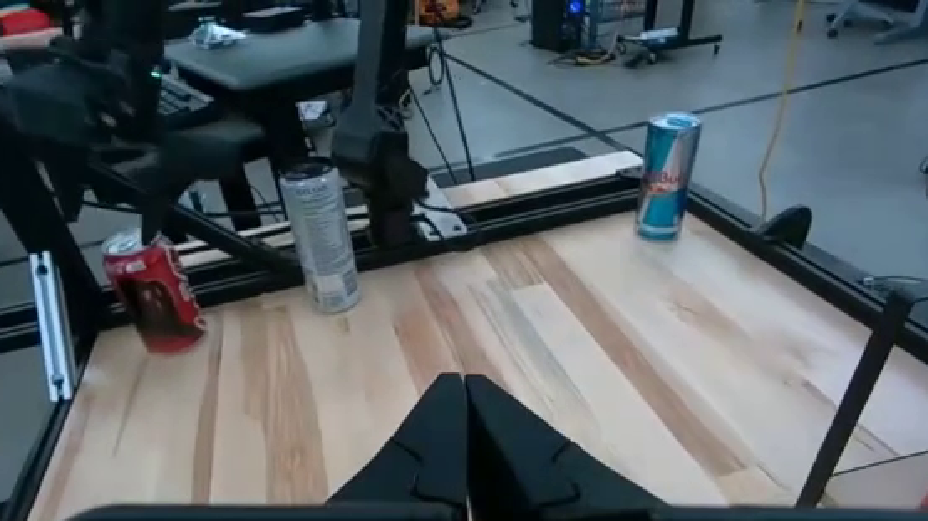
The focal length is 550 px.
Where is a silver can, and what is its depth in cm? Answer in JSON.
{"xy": [324, 237], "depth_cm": 53.8}
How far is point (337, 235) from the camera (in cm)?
54.5
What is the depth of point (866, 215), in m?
2.178
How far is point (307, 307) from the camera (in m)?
0.610
